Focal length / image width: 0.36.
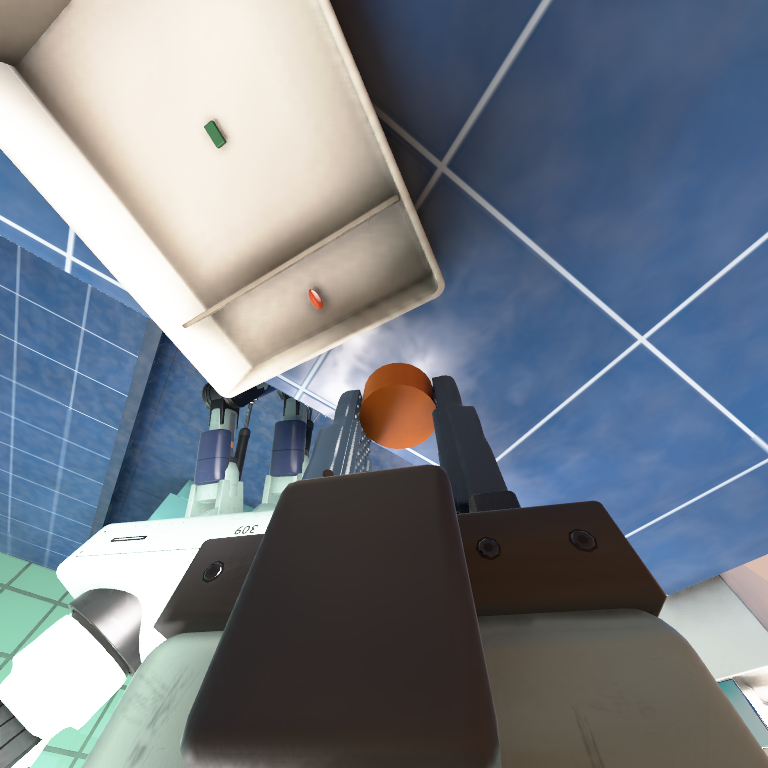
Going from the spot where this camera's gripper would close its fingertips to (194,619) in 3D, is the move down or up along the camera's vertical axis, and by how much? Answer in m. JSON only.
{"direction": "down", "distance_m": 0.036}

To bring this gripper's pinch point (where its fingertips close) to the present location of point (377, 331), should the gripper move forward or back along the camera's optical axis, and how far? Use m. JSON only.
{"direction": "forward", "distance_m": 0.089}

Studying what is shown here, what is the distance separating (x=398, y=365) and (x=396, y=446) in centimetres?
3.9

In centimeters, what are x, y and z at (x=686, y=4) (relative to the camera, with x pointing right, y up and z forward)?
(15.2, 19.1, 15.3)

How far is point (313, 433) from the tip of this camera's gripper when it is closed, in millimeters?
1264

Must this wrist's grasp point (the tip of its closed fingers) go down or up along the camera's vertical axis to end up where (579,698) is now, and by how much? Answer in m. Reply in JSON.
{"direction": "down", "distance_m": 0.031}

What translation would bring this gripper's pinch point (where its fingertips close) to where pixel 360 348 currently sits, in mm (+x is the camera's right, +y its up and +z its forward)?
(-28, 41, 98)

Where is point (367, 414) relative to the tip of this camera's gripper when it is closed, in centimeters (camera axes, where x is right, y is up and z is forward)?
(-1.6, -0.3, -1.9)

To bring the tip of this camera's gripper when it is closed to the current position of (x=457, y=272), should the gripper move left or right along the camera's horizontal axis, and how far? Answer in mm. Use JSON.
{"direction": "right", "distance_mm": 45}

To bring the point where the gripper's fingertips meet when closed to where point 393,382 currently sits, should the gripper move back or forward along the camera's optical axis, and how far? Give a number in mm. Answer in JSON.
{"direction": "back", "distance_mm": 25}

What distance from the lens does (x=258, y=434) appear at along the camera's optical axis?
1.382 m

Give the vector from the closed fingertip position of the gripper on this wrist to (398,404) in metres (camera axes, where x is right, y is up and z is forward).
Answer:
(-0.002, 0.002, -0.022)

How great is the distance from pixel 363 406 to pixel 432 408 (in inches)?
1.22

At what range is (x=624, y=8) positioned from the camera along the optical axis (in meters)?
0.155

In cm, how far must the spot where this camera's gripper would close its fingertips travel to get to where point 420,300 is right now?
6.9

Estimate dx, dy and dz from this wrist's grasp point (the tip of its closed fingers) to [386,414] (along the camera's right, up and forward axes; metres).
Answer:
(-0.007, -0.002, -0.019)

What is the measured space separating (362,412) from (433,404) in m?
0.032

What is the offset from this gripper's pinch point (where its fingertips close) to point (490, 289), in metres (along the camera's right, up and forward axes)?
(0.071, 0.082, 0.068)

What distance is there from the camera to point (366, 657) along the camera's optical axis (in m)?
0.032

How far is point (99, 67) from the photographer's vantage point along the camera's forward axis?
17.5 cm
